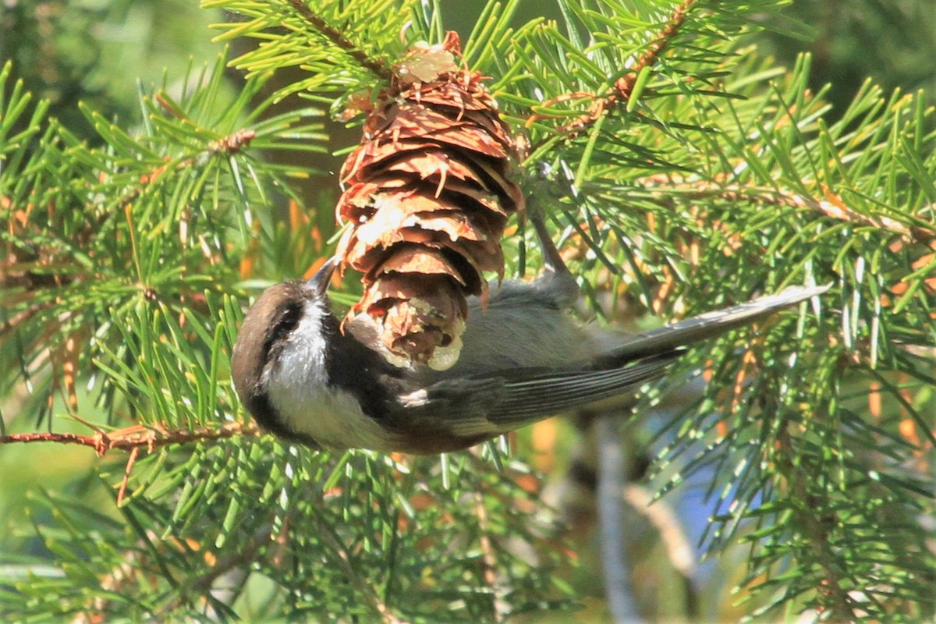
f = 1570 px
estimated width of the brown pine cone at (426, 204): 3 cm
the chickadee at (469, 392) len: 13 cm
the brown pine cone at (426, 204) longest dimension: 5 cm
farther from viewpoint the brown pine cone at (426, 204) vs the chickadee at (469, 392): the chickadee
